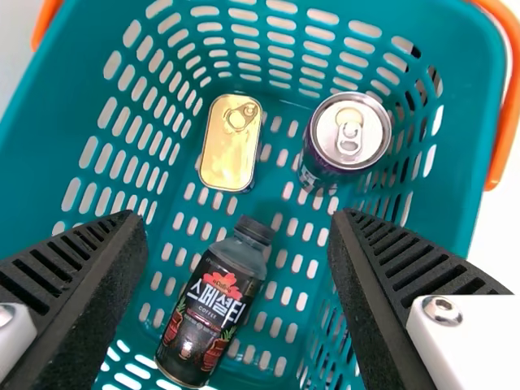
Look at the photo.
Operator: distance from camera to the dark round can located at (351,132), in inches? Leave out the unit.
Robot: 8.5
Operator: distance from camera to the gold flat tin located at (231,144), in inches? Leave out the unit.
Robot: 12.8
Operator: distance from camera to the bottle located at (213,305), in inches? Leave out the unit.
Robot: 11.3
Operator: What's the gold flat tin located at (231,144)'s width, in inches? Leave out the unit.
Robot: 2.2
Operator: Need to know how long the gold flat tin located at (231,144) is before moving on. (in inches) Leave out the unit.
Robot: 4.0
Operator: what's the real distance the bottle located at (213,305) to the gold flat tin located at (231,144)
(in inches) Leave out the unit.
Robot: 6.2
